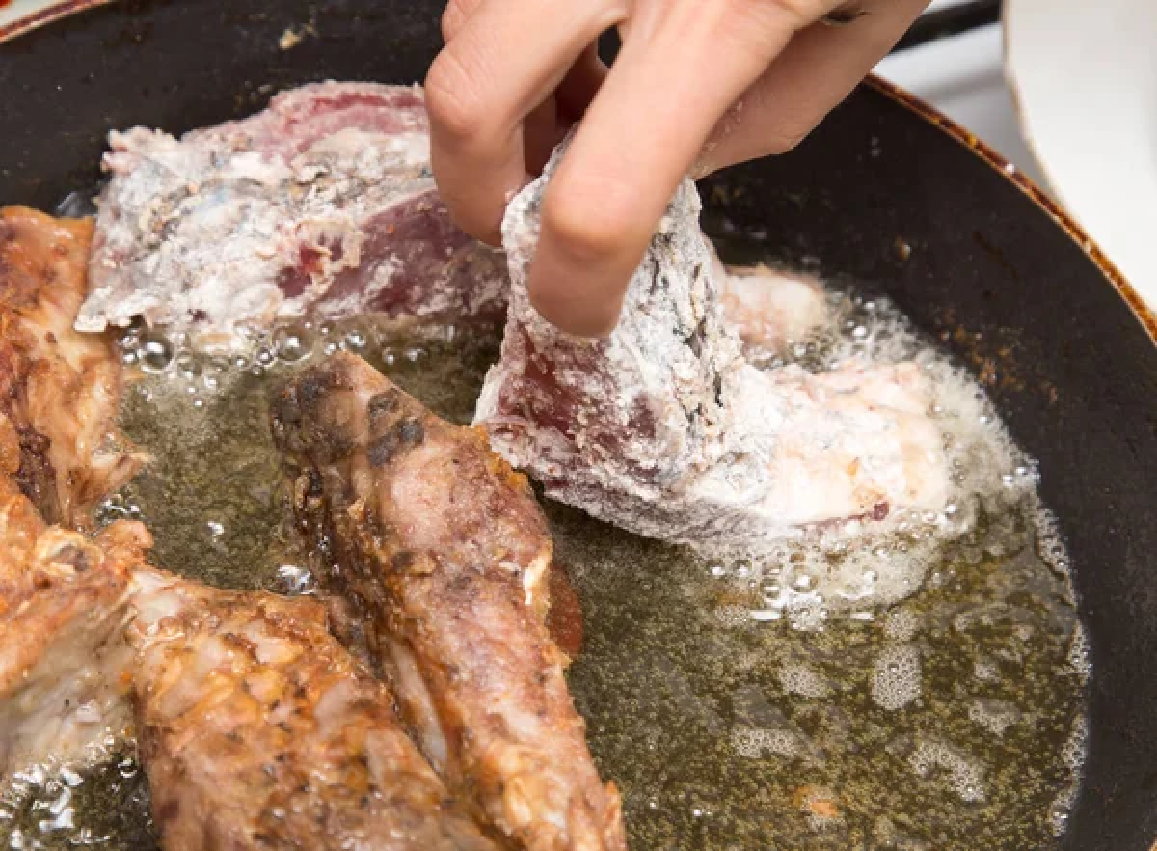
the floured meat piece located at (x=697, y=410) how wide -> I'd say 5.9 cm.
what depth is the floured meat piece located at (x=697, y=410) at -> 32.7 cm from the camera.
